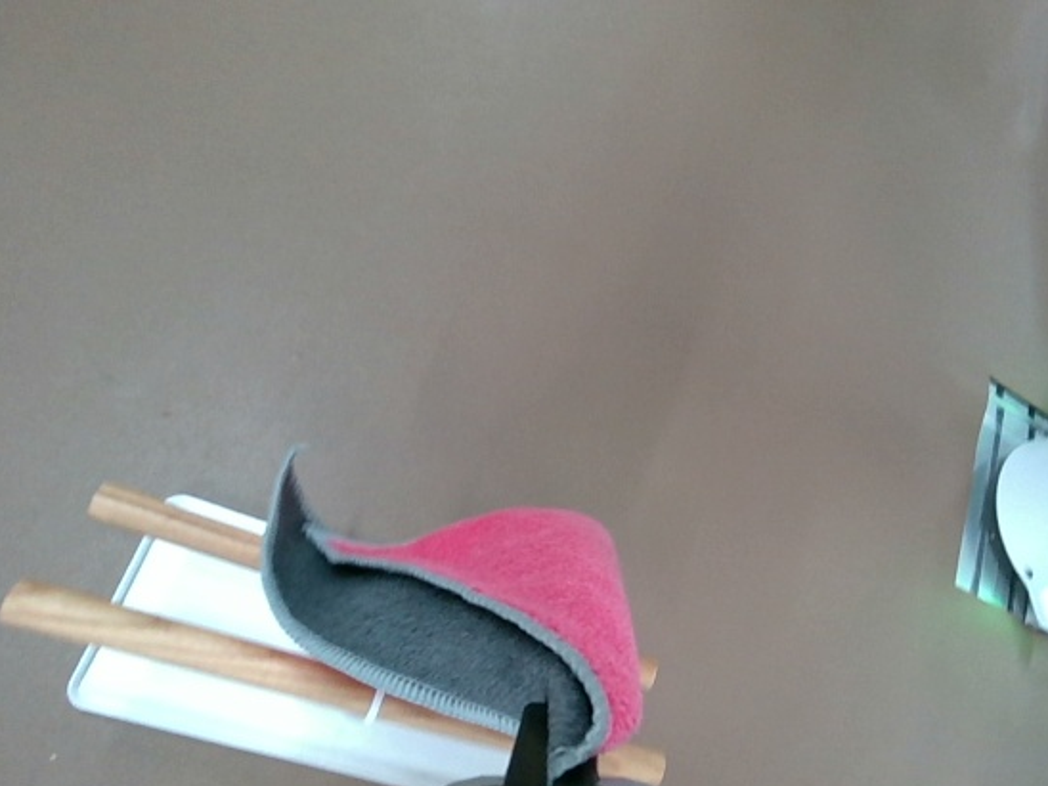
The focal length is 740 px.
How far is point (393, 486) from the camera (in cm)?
42.0
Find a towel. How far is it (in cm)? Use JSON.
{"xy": [469, 612], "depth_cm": 19.3}
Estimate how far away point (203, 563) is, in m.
0.371
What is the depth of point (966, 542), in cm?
57.8
